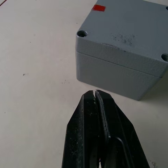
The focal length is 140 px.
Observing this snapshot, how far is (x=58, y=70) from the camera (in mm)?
149

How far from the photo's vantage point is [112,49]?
96 millimetres

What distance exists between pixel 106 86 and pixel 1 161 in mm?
107

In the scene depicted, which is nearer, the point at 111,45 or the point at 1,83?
the point at 111,45

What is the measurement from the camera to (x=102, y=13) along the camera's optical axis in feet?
0.387

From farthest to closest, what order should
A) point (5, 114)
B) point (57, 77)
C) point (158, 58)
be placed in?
point (57, 77), point (5, 114), point (158, 58)

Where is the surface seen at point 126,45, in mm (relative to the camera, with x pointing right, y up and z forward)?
(29, 27, 96)

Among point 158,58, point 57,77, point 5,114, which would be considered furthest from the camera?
point 57,77

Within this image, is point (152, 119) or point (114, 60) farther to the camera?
point (152, 119)

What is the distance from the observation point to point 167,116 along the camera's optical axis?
0.128 metres

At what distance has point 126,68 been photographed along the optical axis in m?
0.107

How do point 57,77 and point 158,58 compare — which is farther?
point 57,77

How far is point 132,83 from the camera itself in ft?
0.388

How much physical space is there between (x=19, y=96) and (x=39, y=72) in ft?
0.105

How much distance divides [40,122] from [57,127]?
0.050 feet

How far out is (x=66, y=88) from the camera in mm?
138

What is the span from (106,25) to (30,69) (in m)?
0.090

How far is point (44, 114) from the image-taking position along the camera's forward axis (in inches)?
4.83

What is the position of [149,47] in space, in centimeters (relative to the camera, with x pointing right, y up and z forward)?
(4.6, 2.6, 9.6)

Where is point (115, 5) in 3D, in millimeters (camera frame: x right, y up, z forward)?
(29, 72, 126)

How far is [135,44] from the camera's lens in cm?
9.8

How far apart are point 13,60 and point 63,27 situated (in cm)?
7.9

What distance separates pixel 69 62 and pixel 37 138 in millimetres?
85
